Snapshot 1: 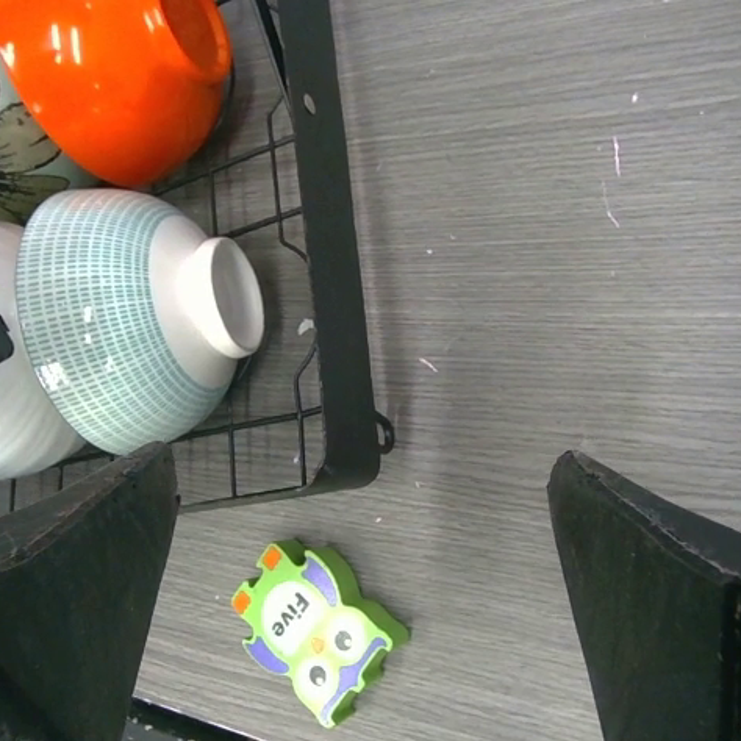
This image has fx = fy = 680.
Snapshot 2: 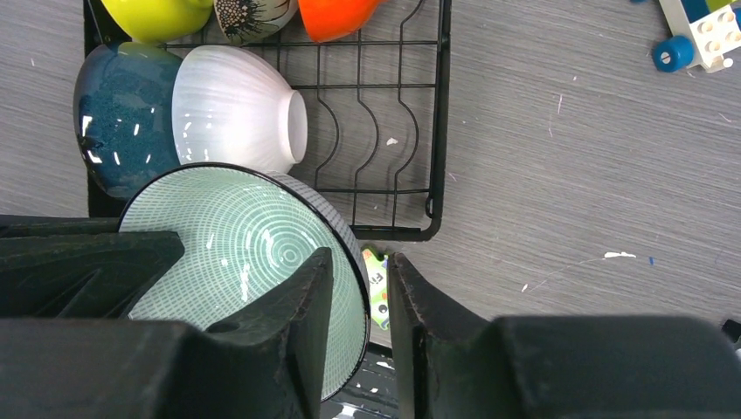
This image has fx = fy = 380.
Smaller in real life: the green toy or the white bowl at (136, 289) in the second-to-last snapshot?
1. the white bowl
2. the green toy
2.
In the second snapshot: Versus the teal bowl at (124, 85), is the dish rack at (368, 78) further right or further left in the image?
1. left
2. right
2.
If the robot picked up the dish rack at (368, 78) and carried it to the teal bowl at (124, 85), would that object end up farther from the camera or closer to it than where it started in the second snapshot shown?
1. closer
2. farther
1.
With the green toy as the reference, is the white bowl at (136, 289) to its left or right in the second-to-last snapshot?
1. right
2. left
2.
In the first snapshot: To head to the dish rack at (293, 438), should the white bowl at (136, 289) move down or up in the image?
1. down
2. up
1.
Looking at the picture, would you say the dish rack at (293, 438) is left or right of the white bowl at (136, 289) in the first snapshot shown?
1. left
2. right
2.
